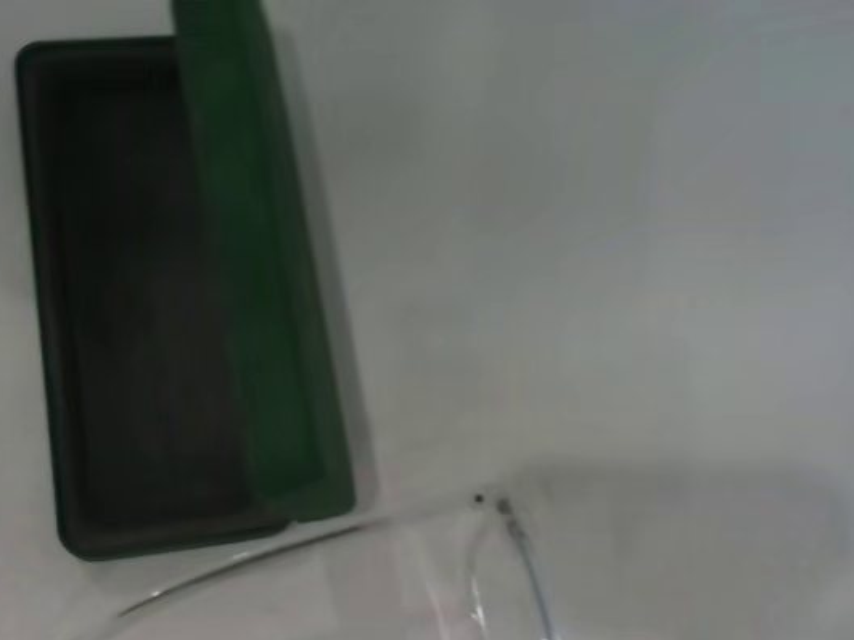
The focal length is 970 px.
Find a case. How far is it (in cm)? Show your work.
Location: (140, 306)
Edge pixels: (149, 38), (223, 544)
Apparent size = √((223 - 149)² + (544 - 38)²) = 511 px
True size ≈ 16.9 cm
Depth = focal length · true size / apparent size = 970 · 16.9 / 511 = 32.1 cm
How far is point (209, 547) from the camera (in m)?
0.291
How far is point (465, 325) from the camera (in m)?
0.323
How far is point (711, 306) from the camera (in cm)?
33.9
